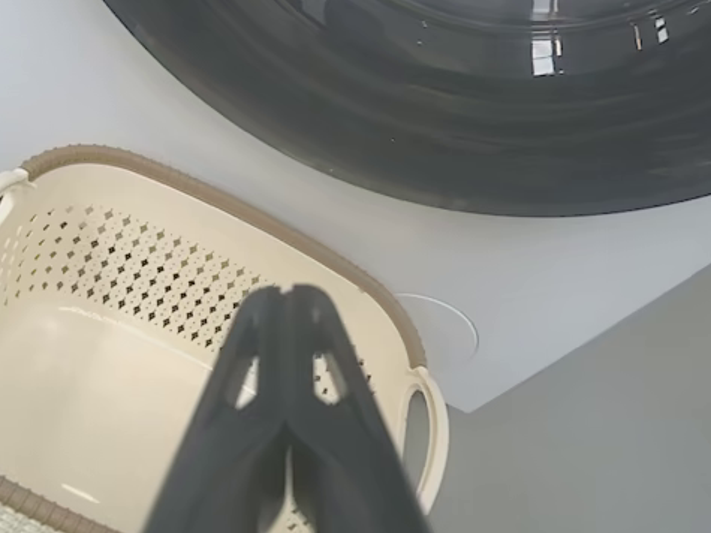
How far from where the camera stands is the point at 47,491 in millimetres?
440

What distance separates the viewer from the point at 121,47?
39.6cm

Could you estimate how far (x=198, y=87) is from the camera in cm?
37.2

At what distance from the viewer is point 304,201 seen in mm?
474

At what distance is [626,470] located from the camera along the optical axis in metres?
0.73

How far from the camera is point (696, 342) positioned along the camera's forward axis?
0.93m

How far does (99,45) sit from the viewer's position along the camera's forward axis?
39.6cm

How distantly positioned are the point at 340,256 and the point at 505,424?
27.5cm

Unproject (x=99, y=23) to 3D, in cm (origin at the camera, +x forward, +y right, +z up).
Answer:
(38.5, -14.3, 13.5)

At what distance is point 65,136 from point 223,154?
106 millimetres

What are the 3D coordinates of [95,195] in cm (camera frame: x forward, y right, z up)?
(44.8, -16.5, 4.4)

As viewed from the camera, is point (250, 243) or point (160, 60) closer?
point (160, 60)

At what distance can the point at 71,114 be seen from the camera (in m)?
0.44

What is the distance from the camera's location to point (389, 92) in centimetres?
36.2

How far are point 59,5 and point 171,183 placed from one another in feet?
0.42

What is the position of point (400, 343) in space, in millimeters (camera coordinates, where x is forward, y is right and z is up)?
(487, 29, -50)

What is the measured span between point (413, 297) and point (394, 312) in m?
0.05

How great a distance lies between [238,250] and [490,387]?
0.24 m

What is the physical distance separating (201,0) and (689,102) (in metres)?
0.24
